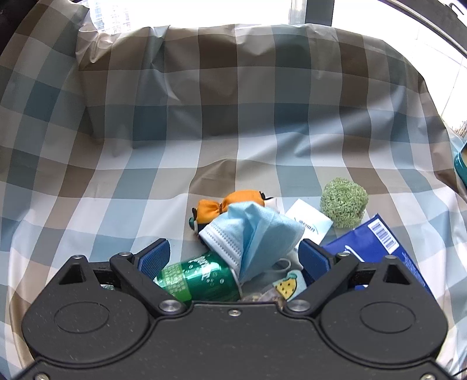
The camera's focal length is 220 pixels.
Looking through the camera, which side of the green scrubber ball does the crumpled blue face mask sit on, left or right?
(A) right
(B) left
B
With the camera looking straight north, which compass direction, west or east, leads from the crumpled blue face mask toward the green scrubber ball?
(A) west
(B) east
B
